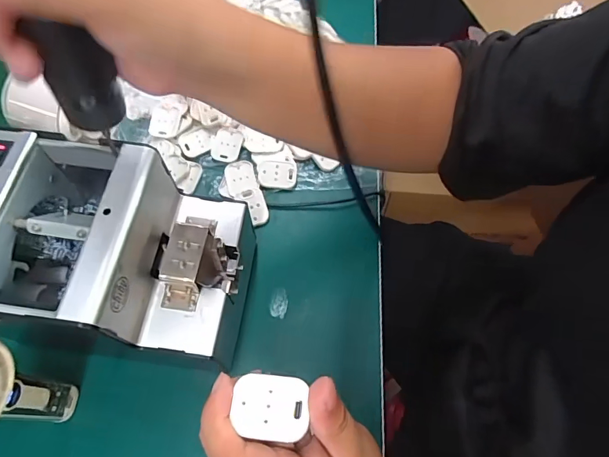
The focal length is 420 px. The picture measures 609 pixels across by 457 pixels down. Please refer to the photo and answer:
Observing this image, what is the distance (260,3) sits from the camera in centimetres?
51.2

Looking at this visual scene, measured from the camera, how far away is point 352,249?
1.350 ft

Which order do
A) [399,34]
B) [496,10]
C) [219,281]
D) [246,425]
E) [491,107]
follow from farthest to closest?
[399,34] > [496,10] > [219,281] > [491,107] > [246,425]

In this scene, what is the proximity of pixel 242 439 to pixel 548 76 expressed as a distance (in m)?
0.26

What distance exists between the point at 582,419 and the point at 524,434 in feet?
0.16

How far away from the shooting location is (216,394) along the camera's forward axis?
0.21 meters

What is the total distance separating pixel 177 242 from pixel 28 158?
0.12 m

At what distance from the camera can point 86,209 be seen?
347 mm

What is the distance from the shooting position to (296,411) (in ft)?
0.68

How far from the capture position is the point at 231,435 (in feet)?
0.66

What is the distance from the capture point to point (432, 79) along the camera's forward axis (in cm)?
29.2

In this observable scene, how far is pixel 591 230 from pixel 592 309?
0.147ft

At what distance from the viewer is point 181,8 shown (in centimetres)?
18.9

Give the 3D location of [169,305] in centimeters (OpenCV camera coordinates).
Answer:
(-9.8, 5.6, 30.3)

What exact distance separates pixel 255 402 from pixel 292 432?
0.92 inches

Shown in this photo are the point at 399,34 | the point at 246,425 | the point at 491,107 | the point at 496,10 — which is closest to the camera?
the point at 246,425

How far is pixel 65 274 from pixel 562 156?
14.74 inches

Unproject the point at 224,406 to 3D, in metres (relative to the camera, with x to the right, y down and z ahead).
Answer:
(-0.040, 0.088, 0.208)

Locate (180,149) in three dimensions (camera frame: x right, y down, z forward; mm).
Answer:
(-133, -85, 451)

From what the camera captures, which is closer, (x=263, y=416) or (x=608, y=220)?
(x=263, y=416)

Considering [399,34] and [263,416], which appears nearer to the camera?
[263,416]

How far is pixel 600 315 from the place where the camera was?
232 millimetres

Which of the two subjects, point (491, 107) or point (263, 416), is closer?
point (263, 416)
